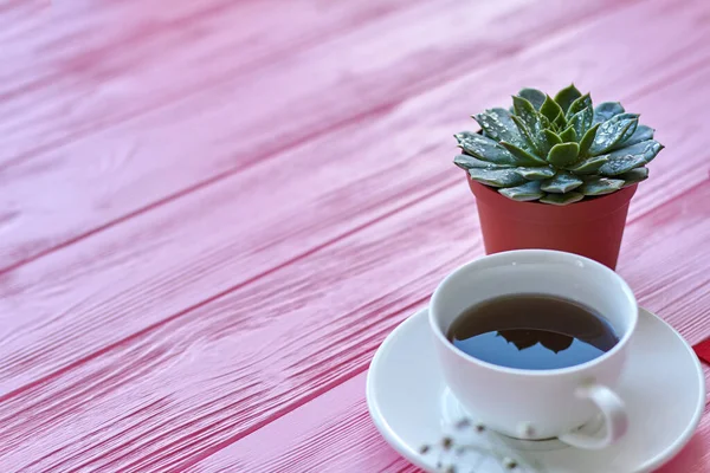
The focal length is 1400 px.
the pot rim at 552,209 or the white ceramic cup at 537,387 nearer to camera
The white ceramic cup.
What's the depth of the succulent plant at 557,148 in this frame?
About 26.7 inches.
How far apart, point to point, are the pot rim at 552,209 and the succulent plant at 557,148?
About 1.3 inches.
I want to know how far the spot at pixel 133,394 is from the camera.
About 27.8 inches.
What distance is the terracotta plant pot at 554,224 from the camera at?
About 27.5 inches.
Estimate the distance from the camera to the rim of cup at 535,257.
About 26.0 inches.
